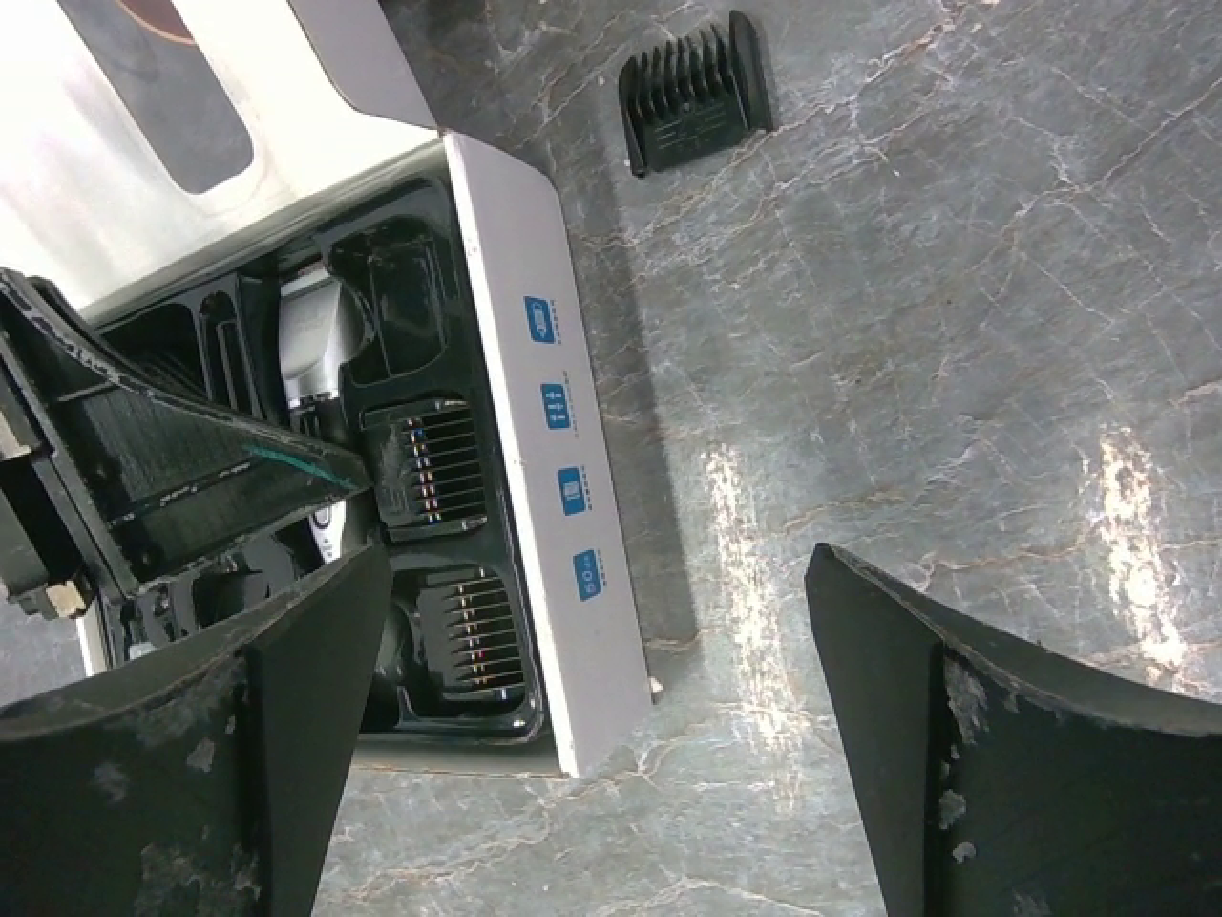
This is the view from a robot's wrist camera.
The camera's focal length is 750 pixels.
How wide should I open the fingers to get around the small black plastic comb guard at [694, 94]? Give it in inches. 1.9
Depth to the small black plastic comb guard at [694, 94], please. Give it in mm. 245
